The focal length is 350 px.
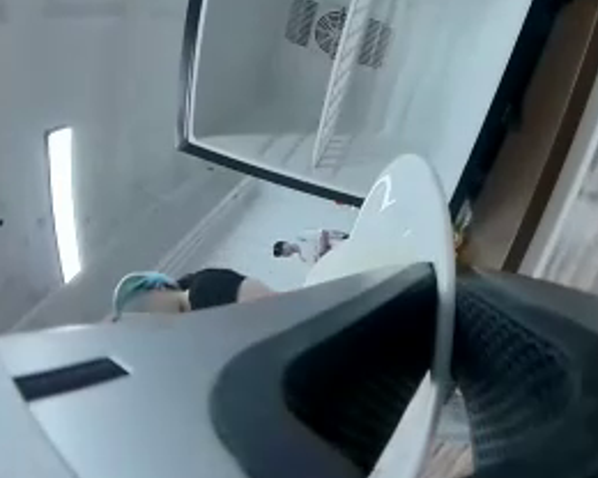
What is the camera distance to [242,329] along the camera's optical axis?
85 millimetres

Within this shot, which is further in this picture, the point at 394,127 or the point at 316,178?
the point at 394,127

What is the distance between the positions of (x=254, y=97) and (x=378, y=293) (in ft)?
2.175

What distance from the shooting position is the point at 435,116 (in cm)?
61.2

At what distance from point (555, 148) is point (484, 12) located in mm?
343

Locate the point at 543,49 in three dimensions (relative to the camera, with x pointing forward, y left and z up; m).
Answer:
(0.317, -0.299, 0.227)

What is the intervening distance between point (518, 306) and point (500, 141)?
1.427ft

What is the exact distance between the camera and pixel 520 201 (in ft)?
1.161

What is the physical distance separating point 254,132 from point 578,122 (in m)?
0.504

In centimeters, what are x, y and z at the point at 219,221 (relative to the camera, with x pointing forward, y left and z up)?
(508.4, 105.7, 20.6)

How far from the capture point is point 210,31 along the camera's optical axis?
0.463 metres

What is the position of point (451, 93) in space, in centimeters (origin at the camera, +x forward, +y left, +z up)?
(57.2, -27.6, 26.5)

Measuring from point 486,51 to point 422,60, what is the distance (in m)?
0.174

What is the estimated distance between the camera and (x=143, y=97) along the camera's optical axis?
10.886 ft

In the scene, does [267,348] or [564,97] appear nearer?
[267,348]

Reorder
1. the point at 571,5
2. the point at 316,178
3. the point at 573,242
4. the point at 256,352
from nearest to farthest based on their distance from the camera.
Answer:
the point at 256,352 < the point at 571,5 < the point at 316,178 < the point at 573,242

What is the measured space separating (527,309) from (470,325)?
0.078 feet

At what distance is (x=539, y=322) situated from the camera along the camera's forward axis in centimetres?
7.0

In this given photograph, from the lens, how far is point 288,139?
24.08 inches

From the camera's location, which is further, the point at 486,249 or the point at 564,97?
the point at 486,249

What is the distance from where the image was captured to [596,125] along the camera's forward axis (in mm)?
269

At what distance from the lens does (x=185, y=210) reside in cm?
476.5

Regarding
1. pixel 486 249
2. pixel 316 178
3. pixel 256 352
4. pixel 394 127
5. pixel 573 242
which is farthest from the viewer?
pixel 573 242
